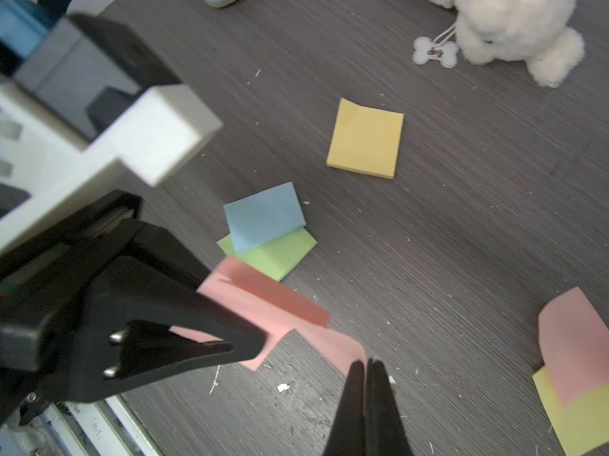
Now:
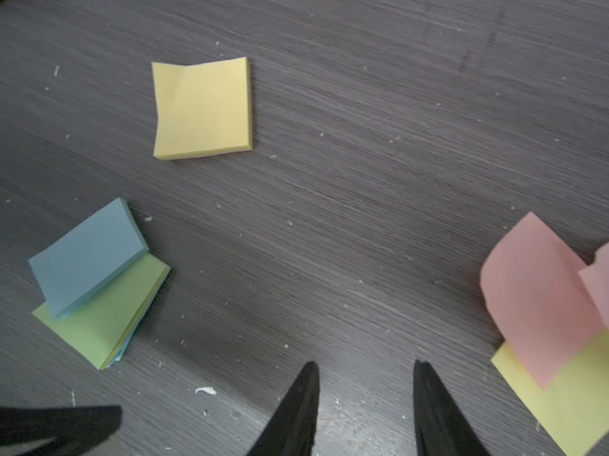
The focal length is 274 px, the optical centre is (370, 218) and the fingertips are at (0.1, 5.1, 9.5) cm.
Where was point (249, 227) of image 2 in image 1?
[378, 233]
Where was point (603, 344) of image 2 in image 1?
out of view
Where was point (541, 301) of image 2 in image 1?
[575, 348]
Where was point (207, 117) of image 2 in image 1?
[367, 147]
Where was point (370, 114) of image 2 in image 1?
[481, 182]
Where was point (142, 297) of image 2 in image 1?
[293, 257]
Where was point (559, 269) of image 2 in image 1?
[591, 330]
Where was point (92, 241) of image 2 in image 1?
[268, 207]
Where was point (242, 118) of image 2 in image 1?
[392, 156]
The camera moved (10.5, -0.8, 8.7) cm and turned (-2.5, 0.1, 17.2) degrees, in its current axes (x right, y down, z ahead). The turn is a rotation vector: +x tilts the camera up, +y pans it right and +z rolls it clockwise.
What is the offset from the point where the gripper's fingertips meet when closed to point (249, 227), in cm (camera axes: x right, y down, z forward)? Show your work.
Same point in image 1: (378, 233)
Lens distortion: small
With the camera's turn undone = (378, 233) rotated by (2.5, -0.1, -17.2) degrees = (380, 218)
Shift in x = 380 − 249 = 131 px
Pixels from centre = 380 − 370 = 10 px
Depth = (focal length × move right − pixels from centre × move ahead) ÷ shift = (274 × 10.5 − 10 × 8.7) ÷ 131 = (2877 − 87) ÷ 131 = 2790 ÷ 131 = 21.3 cm
Right of the camera = (x − centre x) × depth ÷ focal length = (249 − 370) × 21.3 ÷ 274 = -9.4 cm
Down from the camera = (y − centre y) × depth ÷ focal length = (227 − 218) × 21.3 ÷ 274 = 0.7 cm
Offset = (right, down, depth) − fingertips = (-9.4, 0.7, 21.3) − (0.1, 5.1, 9.5) = (-9.5, -4.4, 11.8) cm
Between the fingers? no
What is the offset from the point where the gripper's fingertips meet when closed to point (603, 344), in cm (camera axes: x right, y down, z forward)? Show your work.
Same point in image 1: out of view, so can't triangulate
Depth by eye ≈ 16.3 cm
Right of the camera ≈ 13.9 cm
Down from the camera ≈ 7.0 cm
Offset = (right, down, depth) − fingertips = (13.9, 7.0, 16.3) − (0.1, 5.1, 9.5) = (13.8, 1.9, 6.8) cm
Between the fingers? no
